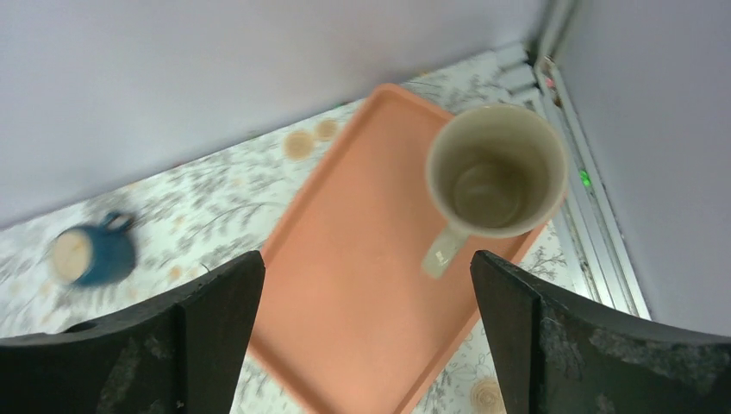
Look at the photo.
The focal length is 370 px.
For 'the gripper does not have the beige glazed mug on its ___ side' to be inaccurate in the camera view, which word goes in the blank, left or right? Right
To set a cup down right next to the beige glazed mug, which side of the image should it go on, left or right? Right
